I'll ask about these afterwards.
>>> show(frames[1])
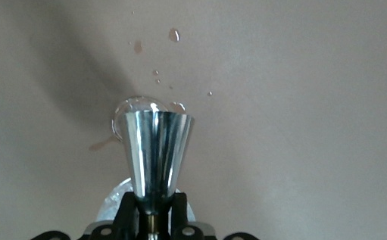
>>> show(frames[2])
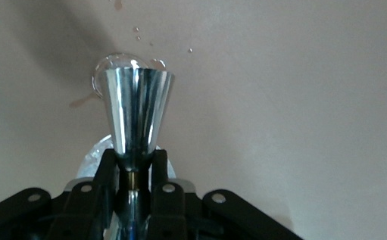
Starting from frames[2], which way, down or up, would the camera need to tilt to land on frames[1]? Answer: up
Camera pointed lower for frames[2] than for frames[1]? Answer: yes
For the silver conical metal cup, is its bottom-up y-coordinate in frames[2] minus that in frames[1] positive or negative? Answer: positive
